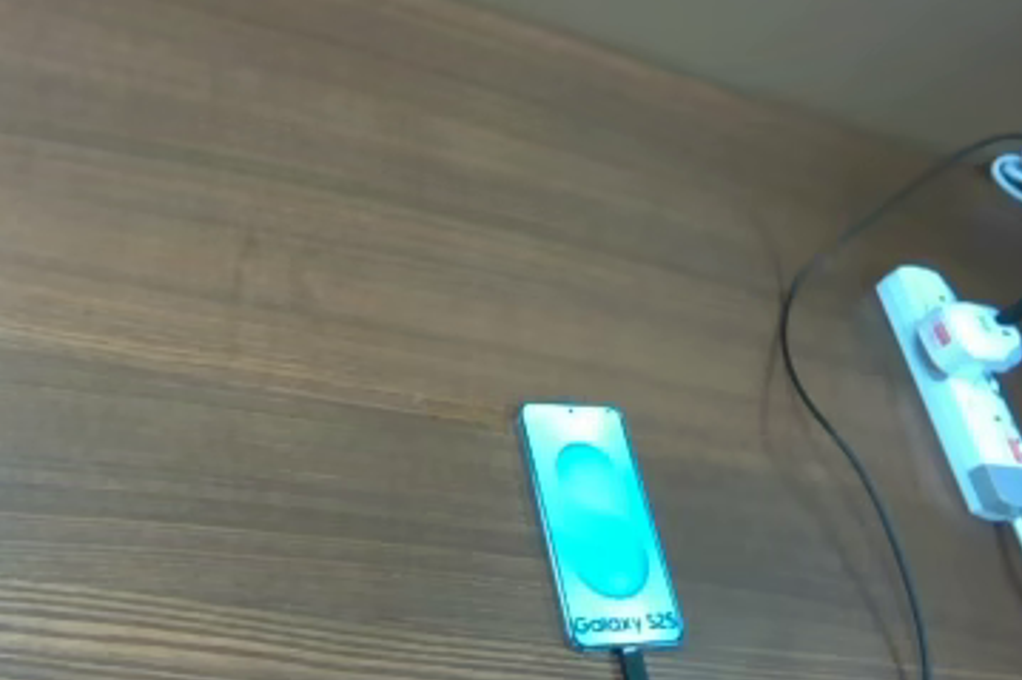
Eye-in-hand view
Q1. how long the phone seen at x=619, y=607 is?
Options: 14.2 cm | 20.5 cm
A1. 14.2 cm

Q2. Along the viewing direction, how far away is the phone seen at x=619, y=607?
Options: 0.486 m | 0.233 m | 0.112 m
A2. 0.486 m

